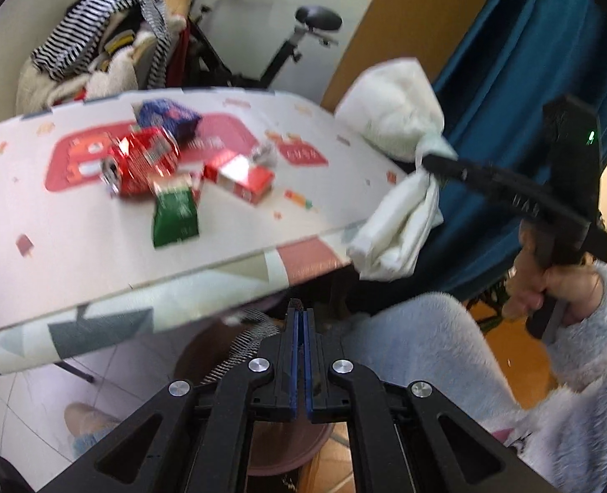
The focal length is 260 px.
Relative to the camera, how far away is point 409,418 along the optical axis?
6.1 centimetres

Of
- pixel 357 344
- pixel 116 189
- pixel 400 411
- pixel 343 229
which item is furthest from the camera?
pixel 357 344

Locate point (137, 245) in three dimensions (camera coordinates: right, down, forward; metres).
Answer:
(-0.177, -0.002, 0.233)

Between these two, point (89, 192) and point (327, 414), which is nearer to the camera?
point (327, 414)

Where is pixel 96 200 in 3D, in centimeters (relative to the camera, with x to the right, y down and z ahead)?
(-25.7, -5.9, 24.0)

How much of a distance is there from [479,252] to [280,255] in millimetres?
398

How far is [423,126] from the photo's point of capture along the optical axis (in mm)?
191

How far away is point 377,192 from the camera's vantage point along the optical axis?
1.558 feet

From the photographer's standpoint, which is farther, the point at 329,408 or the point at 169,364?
the point at 169,364

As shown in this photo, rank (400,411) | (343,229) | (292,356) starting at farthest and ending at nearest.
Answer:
(343,229), (292,356), (400,411)

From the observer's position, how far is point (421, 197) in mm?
182

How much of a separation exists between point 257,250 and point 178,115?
9.99 inches

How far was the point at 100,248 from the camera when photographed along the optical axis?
211 mm

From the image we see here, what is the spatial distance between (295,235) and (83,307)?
26.1 cm

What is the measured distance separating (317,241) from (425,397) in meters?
0.281

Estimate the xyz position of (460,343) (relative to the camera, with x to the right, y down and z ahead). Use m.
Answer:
(0.229, 0.139, 0.303)

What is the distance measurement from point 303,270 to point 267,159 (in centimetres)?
20.5

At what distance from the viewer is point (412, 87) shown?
19.0 cm

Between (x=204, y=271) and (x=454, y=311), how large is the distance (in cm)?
35.7

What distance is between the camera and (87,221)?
220 mm

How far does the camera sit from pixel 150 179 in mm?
259

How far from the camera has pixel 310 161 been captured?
1.506 feet

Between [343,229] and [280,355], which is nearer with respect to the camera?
[280,355]
